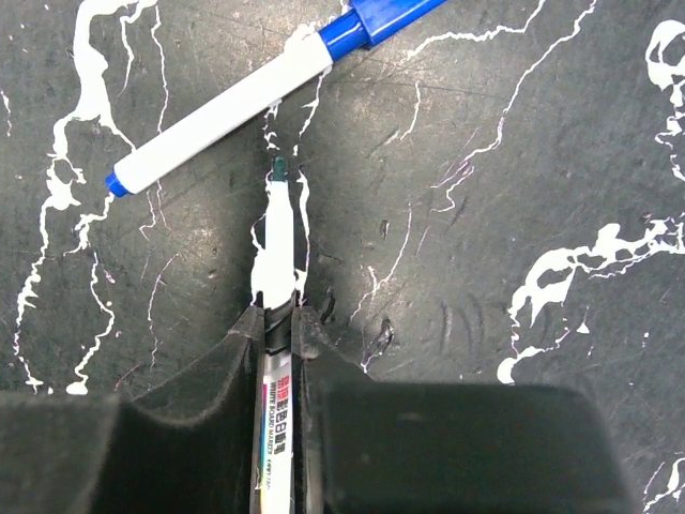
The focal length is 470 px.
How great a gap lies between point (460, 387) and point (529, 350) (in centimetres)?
14.0

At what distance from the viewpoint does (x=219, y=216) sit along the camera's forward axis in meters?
0.139

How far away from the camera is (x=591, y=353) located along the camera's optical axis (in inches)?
6.52

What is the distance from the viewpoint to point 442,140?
139mm

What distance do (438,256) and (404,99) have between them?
0.049 meters

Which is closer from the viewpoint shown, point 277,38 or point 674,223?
point 277,38

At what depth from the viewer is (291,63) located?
0.120 m

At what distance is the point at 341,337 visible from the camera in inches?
6.12

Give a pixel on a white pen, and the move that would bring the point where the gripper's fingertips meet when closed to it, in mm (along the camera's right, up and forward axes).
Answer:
(278, 241), offset (1, 24, -8)

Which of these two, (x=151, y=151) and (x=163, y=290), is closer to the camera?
(x=151, y=151)

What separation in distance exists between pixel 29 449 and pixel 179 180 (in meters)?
0.114

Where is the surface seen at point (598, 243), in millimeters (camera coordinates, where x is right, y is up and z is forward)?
(80, 4, 153)

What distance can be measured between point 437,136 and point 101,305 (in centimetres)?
11.8

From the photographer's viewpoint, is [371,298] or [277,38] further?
[371,298]

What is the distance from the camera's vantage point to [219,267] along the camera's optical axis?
14.4cm

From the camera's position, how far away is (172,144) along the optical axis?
124 millimetres

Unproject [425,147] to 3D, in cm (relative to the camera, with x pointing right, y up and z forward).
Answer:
(2.4, 3.2, 13.9)

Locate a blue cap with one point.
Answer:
(392,15)

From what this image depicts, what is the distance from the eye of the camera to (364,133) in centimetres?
13.6
